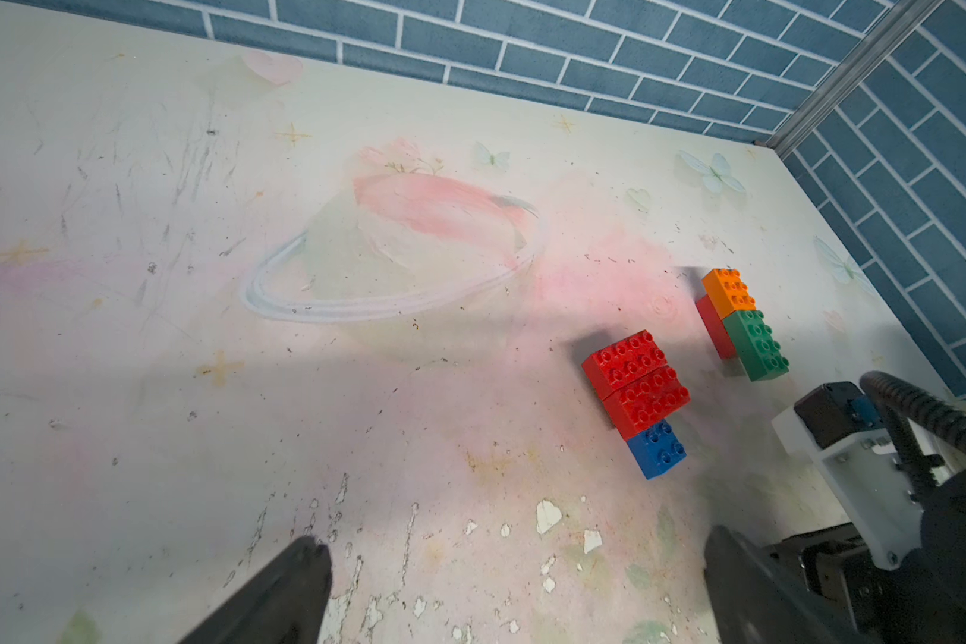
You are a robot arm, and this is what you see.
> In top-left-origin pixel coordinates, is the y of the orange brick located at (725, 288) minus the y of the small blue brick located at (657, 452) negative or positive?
Negative.
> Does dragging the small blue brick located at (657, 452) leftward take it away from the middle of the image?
No.
